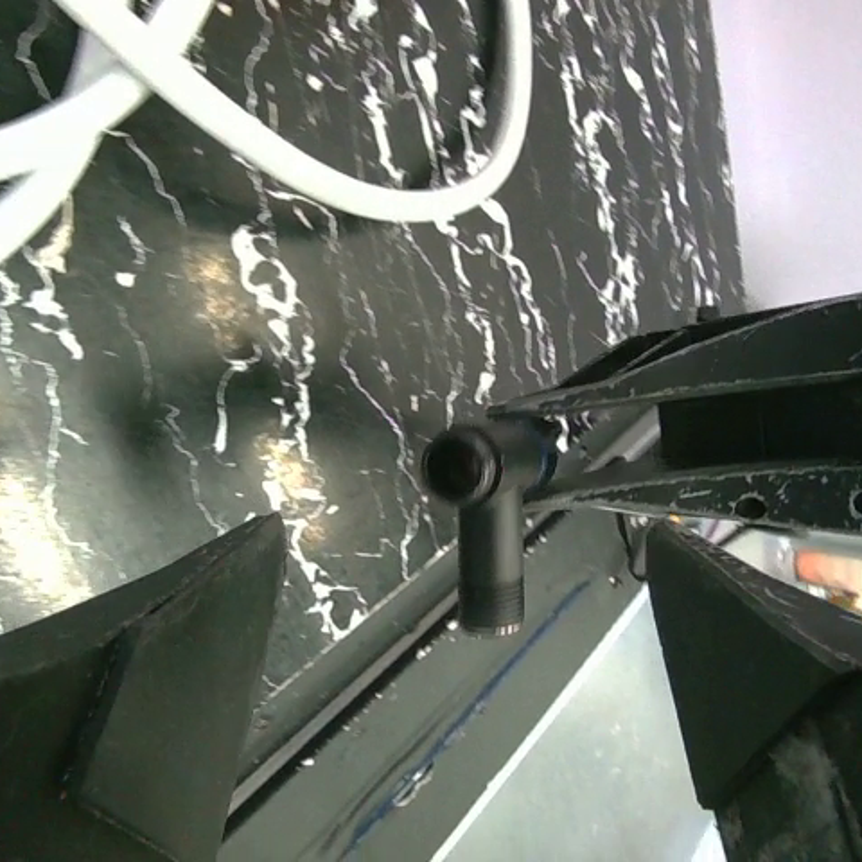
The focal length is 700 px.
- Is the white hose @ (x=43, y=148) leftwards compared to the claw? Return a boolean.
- True
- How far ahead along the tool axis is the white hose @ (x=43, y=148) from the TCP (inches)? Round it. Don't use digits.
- Five inches.
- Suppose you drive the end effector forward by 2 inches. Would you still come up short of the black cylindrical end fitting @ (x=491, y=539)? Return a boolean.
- False
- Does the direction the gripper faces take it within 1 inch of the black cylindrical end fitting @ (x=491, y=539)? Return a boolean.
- False
